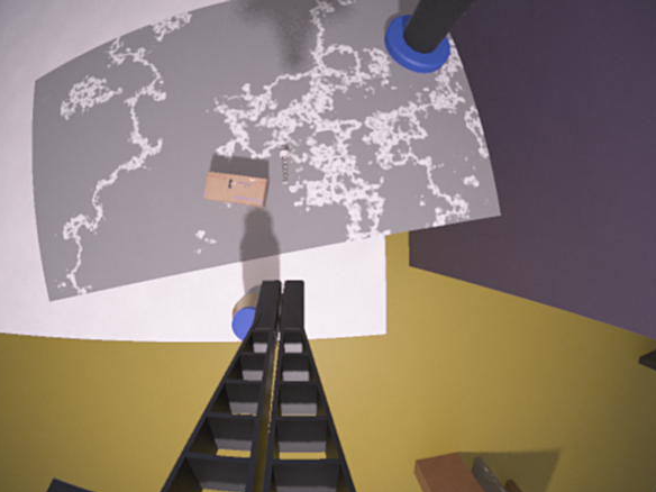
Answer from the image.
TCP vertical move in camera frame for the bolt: up
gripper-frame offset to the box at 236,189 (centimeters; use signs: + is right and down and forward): (-6.3, -0.1, +21.2)
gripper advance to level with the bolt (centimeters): 24.4
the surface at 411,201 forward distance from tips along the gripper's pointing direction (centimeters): 23.8
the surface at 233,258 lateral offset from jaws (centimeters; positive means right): -7.3
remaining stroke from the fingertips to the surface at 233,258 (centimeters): 21.2
